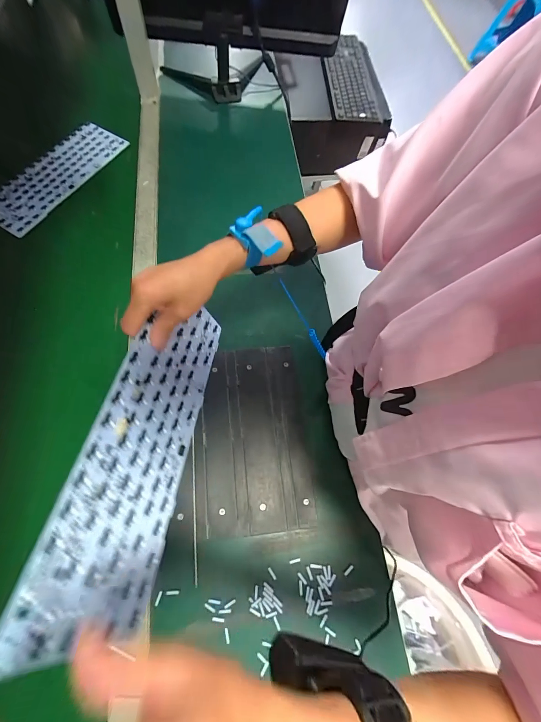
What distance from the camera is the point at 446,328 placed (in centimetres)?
18.5

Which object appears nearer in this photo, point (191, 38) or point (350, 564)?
point (350, 564)

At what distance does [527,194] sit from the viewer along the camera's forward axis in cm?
16.1

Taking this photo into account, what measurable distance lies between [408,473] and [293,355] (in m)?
0.274

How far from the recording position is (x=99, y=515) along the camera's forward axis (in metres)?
0.226

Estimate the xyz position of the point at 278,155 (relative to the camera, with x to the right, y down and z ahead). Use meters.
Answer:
(0.020, -0.576, 0.774)

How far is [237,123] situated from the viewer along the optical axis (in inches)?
26.61

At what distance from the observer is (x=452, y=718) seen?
200mm

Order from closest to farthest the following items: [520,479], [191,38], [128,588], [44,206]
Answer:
1. [520,479]
2. [128,588]
3. [44,206]
4. [191,38]

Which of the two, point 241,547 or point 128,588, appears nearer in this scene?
point 128,588

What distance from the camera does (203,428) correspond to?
0.424 metres

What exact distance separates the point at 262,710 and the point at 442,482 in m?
0.149

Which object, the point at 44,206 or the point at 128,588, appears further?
the point at 44,206

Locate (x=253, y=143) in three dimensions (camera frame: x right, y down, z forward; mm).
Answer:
(-46, -579, 727)

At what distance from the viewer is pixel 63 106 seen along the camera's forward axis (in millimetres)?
835

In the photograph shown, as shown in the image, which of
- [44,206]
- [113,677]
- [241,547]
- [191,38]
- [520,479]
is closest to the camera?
[113,677]

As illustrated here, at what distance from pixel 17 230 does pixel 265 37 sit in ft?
2.186

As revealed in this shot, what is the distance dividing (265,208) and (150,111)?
0.414 metres

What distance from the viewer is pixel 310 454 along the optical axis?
43.3cm

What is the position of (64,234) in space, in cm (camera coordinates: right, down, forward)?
(-41.5, -25.4, 54.0)

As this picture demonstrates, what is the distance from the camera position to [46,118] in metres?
0.861

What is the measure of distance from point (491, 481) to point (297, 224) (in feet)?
0.822

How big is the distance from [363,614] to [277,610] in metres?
0.107
